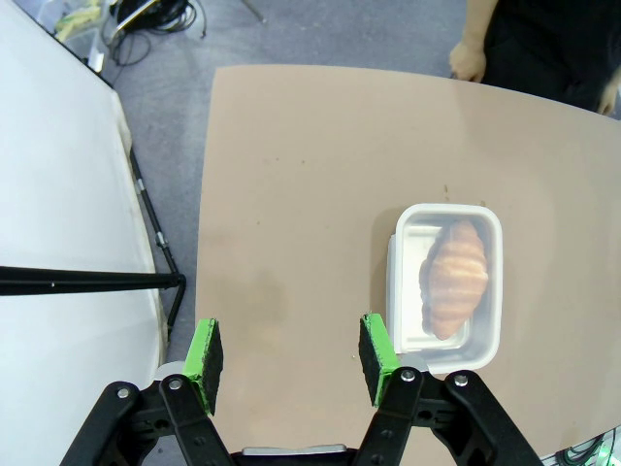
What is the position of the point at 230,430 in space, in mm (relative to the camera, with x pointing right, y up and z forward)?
(-95, -247, 407)

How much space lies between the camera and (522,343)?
414mm

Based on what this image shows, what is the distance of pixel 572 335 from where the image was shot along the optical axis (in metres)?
0.413

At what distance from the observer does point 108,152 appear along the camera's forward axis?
1.246 m

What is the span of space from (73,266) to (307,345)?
734 millimetres

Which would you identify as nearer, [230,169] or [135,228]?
[230,169]

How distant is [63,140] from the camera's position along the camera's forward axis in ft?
3.004

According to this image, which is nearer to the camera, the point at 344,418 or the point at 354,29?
the point at 344,418

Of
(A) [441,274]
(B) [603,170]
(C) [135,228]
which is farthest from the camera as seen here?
(C) [135,228]

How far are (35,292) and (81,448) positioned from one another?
0.598 metres

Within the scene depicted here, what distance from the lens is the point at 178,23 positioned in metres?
1.488

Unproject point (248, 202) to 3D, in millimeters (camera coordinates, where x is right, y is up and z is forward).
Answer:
(-68, 48, 435)

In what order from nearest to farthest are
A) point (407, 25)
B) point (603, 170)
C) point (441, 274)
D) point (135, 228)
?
point (441, 274), point (603, 170), point (135, 228), point (407, 25)

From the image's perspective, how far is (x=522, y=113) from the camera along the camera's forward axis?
44.6 cm

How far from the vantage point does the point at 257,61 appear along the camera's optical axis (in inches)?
57.36

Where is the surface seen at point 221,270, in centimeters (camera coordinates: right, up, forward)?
(-10.1, -3.7, 42.8)

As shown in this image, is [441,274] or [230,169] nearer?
[441,274]

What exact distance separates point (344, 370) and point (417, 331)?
0.338 ft

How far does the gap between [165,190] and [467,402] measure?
1.500 m

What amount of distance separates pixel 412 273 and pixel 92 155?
1187 millimetres

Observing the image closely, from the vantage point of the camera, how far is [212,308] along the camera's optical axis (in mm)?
424

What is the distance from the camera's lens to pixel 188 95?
4.769 ft

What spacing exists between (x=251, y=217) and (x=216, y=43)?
4.686ft
